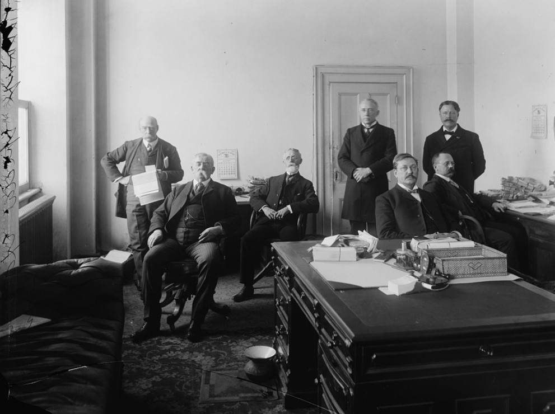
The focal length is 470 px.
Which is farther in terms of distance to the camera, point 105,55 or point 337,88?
point 337,88

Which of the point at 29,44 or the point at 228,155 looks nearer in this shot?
the point at 29,44

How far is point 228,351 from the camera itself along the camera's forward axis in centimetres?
264

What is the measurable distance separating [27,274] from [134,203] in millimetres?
1961

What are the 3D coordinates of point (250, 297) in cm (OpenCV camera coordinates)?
(-21, 70, 362)

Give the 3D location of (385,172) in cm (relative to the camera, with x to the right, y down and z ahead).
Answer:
(95, -31, 412)

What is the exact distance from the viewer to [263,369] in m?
2.16

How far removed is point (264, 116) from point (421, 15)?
1714 mm

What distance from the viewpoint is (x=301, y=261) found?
77.1 inches

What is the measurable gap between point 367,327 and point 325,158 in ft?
12.5

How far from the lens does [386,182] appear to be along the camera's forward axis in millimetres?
4199

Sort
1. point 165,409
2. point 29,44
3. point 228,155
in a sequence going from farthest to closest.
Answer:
1. point 228,155
2. point 29,44
3. point 165,409

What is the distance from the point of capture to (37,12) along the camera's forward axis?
212cm

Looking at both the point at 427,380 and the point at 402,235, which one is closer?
the point at 427,380

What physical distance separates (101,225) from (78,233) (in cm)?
42

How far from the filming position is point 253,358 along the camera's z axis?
7.09 ft

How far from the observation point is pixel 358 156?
13.8 feet

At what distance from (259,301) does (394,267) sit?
1.90 metres

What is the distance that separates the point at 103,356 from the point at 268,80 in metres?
3.50

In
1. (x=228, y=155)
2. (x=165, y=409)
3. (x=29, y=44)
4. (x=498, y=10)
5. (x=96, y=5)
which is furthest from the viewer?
(x=228, y=155)

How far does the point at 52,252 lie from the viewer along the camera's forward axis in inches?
92.9

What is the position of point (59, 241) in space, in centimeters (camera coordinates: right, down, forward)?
(-125, 20, 269)

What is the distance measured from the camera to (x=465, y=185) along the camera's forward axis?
3510mm
